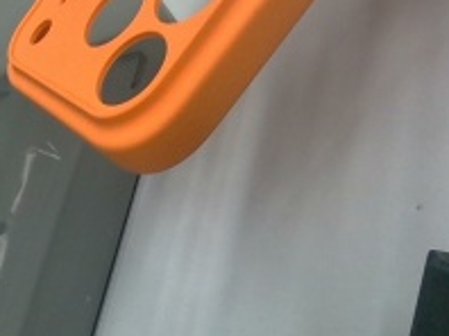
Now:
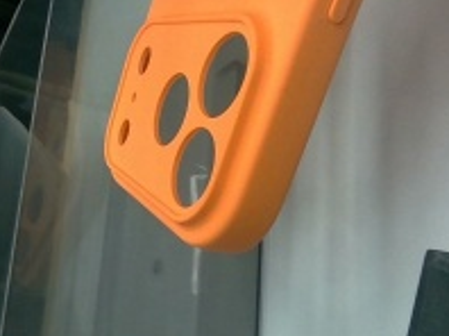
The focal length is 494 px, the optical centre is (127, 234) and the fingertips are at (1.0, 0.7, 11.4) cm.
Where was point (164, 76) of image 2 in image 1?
out of view
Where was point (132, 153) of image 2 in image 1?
[48, 52]
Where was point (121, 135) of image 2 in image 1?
[36, 34]
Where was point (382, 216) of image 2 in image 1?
[246, 217]
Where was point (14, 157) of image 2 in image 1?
out of view
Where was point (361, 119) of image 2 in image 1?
[251, 125]
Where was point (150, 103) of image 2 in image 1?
[87, 6]
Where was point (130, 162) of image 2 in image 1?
[43, 61]
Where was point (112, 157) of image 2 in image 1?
[17, 56]
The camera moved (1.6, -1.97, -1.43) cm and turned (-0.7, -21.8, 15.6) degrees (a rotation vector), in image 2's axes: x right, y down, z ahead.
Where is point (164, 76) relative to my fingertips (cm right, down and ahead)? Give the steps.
Same point in image 1: out of view, so can't triangulate
Depth by eye ≈ 12.2 cm
Right of the camera = (x - centre x) · depth / focal length = (164 - 127) · 12.2 / 494 = 0.9 cm
Down from the camera = (y - centre y) · depth / focal length = (76 - 234) · 12.2 / 494 = -3.9 cm
Offset = (right, down, depth) - fingertips = (0.9, -3.9, 12.2) - (1.0, 0.7, 11.4) = (-0.1, -4.6, 0.8) cm
Between the fingers? no
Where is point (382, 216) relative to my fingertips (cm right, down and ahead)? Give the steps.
Same point in image 1: (246, 217)
Lens distortion: small
Corrected for the turn = (246, 217) rotated by (0.7, 21.8, -15.6) degrees = (462, 141)
Disparity in x = 462 - 382 = 80 px
Pixels from centre = 462 - 127 = 335 px
Depth = (focal length · move right - pixels from centre · move ahead) / disparity = (494 · 1.6 - 335 · (-1.43)) / 80 = (790.4 - (-479.05)) / 80 = 1269.45 / 80 = 15.9 cm
Right of the camera = (x - centre x) · depth / focal length = (382 - 127) · 15.9 / 494 = 8.2 cm
Down from the camera = (y - centre y) · depth / focal length = (216 - 234) · 15.9 / 494 = -0.6 cm
Offset = (right, down, depth) - fingertips = (8.2, -0.6, 15.9) - (1.0, 0.7, 11.4) = (7.2, -1.3, 4.5) cm
Between the fingers? no
